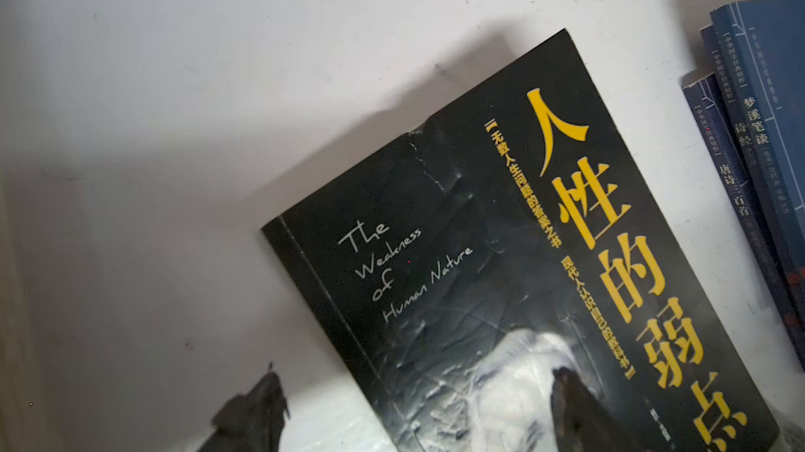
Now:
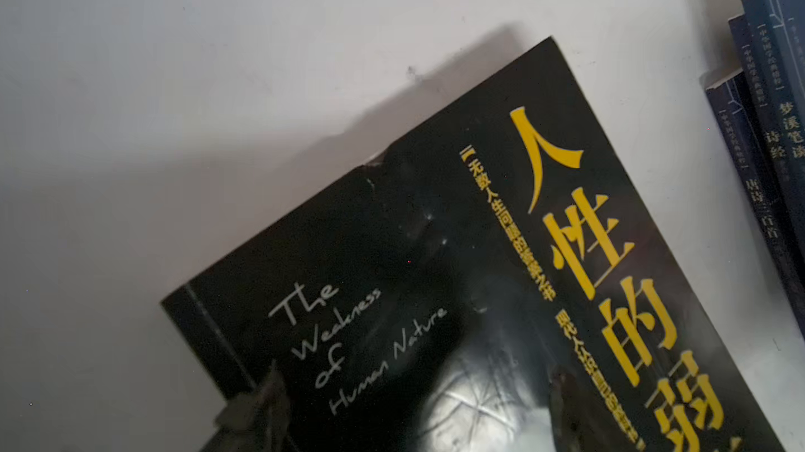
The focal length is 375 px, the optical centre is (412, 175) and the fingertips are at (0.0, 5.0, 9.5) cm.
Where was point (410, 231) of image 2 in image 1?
[444, 186]
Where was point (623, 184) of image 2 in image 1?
[623, 155]
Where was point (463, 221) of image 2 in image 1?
[485, 180]
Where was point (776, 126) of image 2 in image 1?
[742, 118]
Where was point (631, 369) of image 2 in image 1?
[625, 308]
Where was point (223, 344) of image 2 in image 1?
[306, 262]
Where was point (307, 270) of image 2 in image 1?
[366, 211]
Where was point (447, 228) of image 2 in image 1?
[472, 185]
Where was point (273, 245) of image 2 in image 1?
[340, 190]
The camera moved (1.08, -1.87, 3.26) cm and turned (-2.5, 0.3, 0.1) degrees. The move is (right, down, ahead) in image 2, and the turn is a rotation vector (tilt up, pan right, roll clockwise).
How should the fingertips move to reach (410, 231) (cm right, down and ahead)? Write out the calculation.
In image 1: (444, 186)
Lens distortion: small
With the camera's turn undone = (444, 186) rotated by (2.5, -0.3, -0.1) degrees = (442, 170)
Shift in y = 170 − 231 = -61 px
Pixels from centre = 170 − 175 = -5 px
Depth = (focal length × move down − pixels from centre × move ahead) / shift = (375 × (-1.87) − (-5) × 3.26) / (-61) = (-701.25 − (-16.3)) / (-61) = -684.95 / (-61) = 11.2 cm
Right of the camera = (x − centre x) × depth / focal length = (410 − 412) × 11.2 / 375 = -0.1 cm
Down from the camera = (y − centre y) × depth / focal length = (231 − 175) × 11.2 / 375 = 1.7 cm
From the fingertips = (right, down, depth) − fingertips = (-0.1, 1.7, 11.2) − (0.0, 5.0, 9.5) = (-0.1, -3.3, 1.7) cm
Between the fingers? no
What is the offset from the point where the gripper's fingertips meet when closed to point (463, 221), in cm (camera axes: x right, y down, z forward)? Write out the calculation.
In image 1: (485, 180)
Lens distortion: small
With the camera's turn undone = (485, 180) rotated by (2.5, -0.3, -0.1) degrees = (483, 164)
Shift in y = 164 − 221 = -57 px
Pixels from centre = 164 − 175 = -11 px
Depth = (focal length × move down − pixels from centre × move ahead) / shift = (375 × (-1.87) − (-11) × 3.26) / (-57) = (-701.25 − (-35.86)) / (-57) = -665.39 / (-57) = 11.7 cm
Right of the camera = (x − centre x) × depth / focal length = (463 − 412) × 11.7 / 375 = 1.6 cm
Down from the camera = (y − centre y) × depth / focal length = (221 − 175) × 11.7 / 375 = 1.4 cm
From the fingertips = (right, down, depth) − fingertips = (1.6, 1.4, 11.7) − (0.0, 5.0, 9.5) = (1.6, -3.6, 2.2) cm
Between the fingers? no
